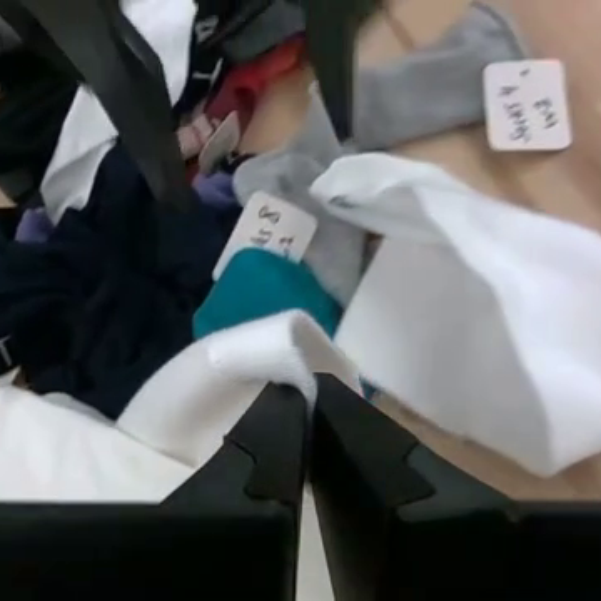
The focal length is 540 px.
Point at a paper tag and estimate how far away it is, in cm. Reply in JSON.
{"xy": [528, 116], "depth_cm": 24.7}
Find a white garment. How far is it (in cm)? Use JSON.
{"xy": [521, 328], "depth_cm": 16.8}
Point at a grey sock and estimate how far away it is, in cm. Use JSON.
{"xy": [416, 99], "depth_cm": 27.3}
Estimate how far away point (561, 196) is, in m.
0.228
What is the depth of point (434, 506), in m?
0.057
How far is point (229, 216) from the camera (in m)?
0.280
